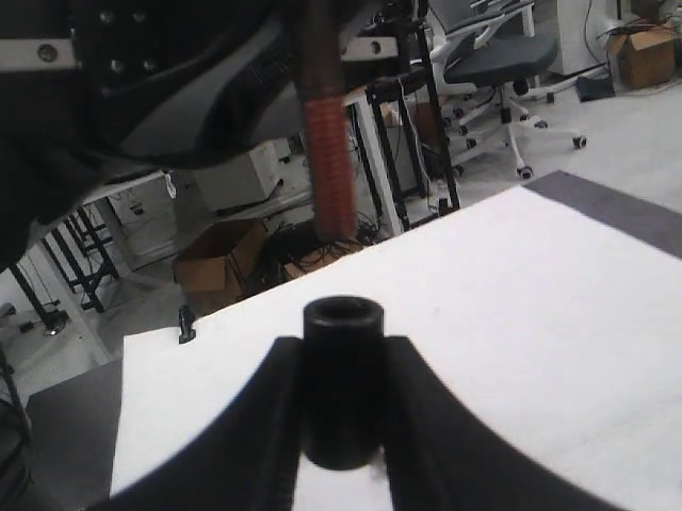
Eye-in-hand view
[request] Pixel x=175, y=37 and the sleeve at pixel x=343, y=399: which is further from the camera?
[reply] Pixel x=175, y=37
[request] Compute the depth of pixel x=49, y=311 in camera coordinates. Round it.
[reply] 262 cm
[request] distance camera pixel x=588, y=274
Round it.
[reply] 56 cm
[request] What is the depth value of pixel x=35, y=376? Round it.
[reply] 218 cm
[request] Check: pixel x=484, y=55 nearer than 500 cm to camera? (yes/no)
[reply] Yes
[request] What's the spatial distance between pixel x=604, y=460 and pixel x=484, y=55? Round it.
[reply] 245 cm
